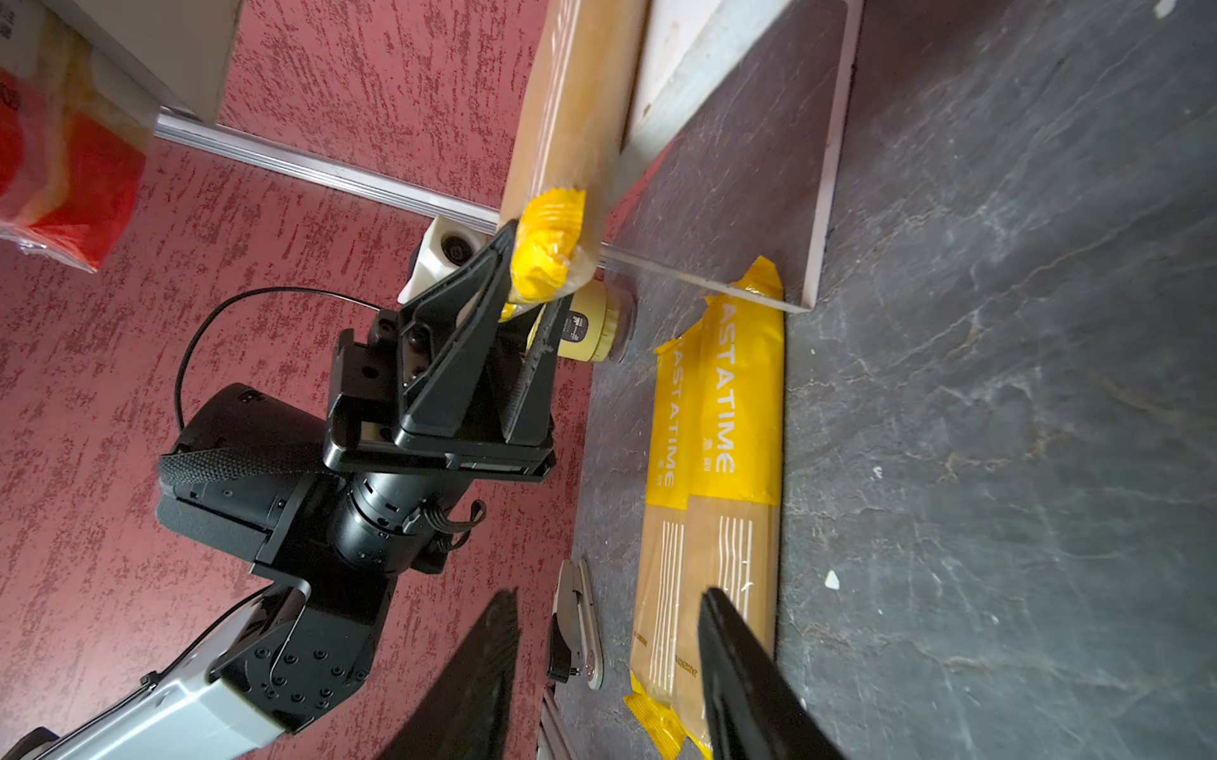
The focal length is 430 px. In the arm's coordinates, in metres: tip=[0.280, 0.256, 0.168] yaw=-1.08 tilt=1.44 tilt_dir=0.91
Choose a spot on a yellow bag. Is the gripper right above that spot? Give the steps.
Yellow bag: at (570, 118)
Going straight down, the gripper lands at: (1093, 654)
Error right in the picture ≈ 0.044 m (as if seen from straight overhead; perspective puts the point's pixel left of the landing spot)
Error up in the picture ≈ 0.115 m
Picture right, in the arm's axes = (cos(yaw), sin(yaw)) = (cos(-1.08), sin(-1.08)) = (0.471, -0.882)
Picture up, in the arm's axes = (-sin(yaw), cos(yaw)) = (0.882, 0.471)
Move = error right × picture right + error up × picture up = 0.044 × (0.471, -0.882) + 0.115 × (0.882, 0.471) = (0.122, 0.015) m
New position = tip + move = (0.280, 0.256) + (0.122, 0.015) = (0.402, 0.271) m
Distance to move = √(0.122² + 0.015²) = 0.123 m
Lined up (within 0.02 m)? 0.123 ≥ 0.02, so no
